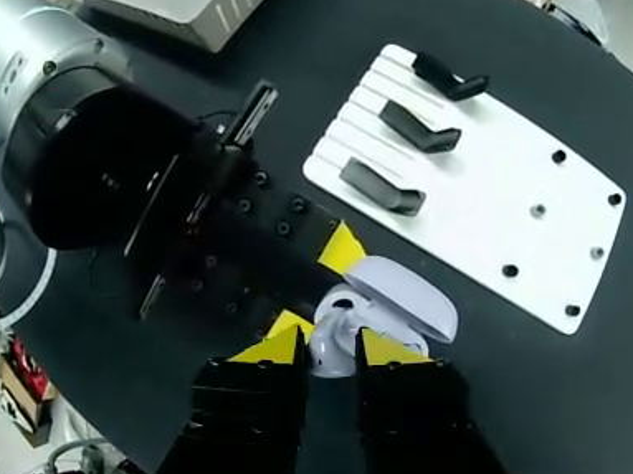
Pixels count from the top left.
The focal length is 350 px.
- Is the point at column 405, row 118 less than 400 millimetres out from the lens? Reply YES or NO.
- YES.
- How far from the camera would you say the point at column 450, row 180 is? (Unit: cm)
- Approx. 28.1 centimetres.
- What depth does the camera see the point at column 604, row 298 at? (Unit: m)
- Approx. 0.256 metres.
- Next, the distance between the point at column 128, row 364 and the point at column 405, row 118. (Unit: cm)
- Approx. 36.1 centimetres.
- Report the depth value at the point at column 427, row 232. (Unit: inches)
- Approx. 11.0 inches.
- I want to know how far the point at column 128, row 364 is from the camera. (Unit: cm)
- Approx. 31.3 centimetres.
